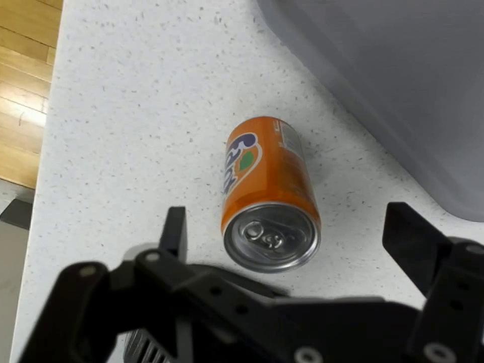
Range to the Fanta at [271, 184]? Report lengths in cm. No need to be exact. 20 centimeters from the camera.
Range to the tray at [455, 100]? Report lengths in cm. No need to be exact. 26 centimeters from the camera.
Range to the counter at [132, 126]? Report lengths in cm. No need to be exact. 29 centimeters from the camera.
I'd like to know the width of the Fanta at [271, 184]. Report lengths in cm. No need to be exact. Approximately 5 centimeters.
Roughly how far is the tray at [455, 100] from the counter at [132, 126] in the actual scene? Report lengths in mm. About 233 millimeters, straight-line.
